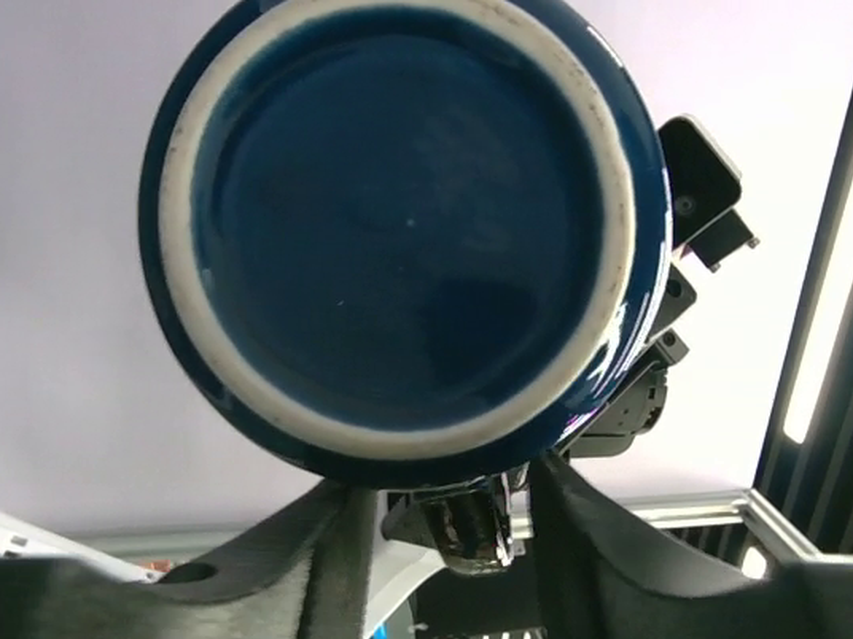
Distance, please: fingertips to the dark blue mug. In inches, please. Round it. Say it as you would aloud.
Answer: three inches
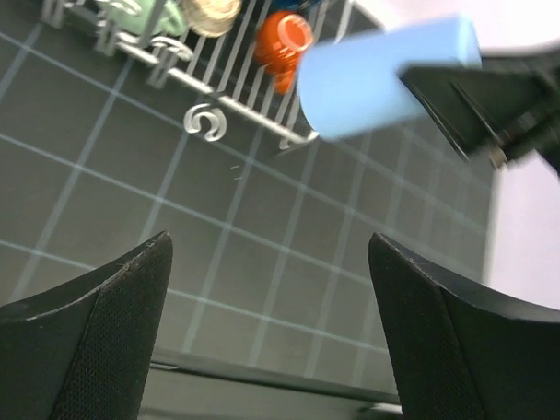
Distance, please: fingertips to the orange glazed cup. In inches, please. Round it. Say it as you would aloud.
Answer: sixteen inches
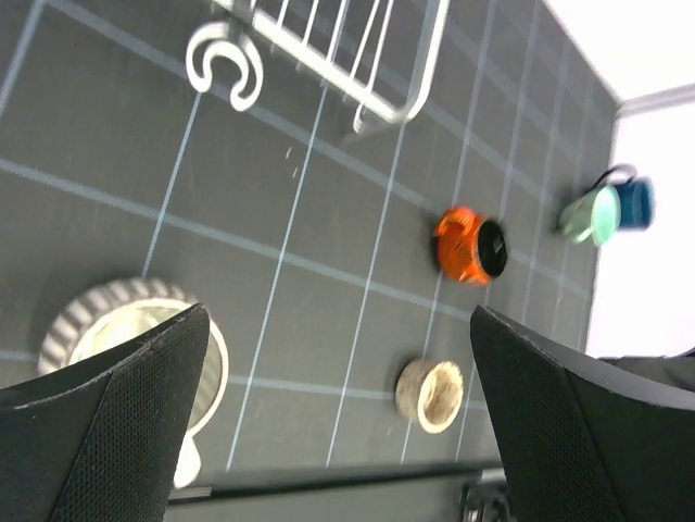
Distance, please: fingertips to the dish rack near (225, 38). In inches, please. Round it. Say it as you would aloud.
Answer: eleven inches
